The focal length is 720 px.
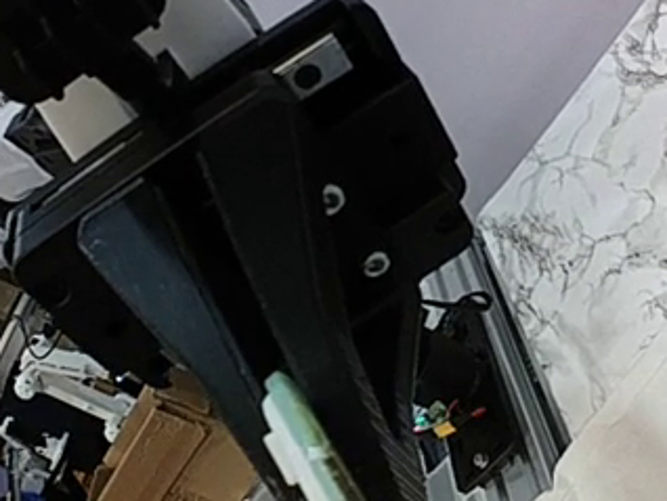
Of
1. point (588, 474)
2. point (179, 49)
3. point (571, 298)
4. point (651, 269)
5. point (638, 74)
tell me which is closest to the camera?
point (179, 49)

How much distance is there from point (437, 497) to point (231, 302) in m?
0.49

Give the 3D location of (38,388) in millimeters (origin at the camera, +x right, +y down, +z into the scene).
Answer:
(-581, 280, 1323)

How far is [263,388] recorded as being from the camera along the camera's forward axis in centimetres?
10.9

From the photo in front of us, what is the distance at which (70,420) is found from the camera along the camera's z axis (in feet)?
11.25

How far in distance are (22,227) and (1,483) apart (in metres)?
3.98

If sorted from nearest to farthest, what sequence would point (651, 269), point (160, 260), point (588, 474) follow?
1. point (160, 260)
2. point (588, 474)
3. point (651, 269)

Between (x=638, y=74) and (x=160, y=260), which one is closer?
(x=160, y=260)

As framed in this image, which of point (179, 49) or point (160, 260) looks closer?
point (160, 260)

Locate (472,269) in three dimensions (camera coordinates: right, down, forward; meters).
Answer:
(0.130, 0.018, 0.663)

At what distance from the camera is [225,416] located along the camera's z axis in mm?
111

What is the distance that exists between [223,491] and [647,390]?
0.66 metres

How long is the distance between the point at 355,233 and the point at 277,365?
1.82 inches

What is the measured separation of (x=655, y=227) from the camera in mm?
460

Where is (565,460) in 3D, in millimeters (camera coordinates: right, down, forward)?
(145, 137, 429)

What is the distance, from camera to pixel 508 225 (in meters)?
0.64

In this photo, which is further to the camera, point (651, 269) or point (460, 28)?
point (460, 28)

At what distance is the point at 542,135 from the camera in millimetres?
703

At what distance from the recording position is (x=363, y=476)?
10.3 cm

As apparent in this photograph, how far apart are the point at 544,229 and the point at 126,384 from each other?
3.266 feet

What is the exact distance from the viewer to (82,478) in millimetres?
3475

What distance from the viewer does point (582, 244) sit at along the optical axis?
528 mm

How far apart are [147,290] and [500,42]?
1.963 ft
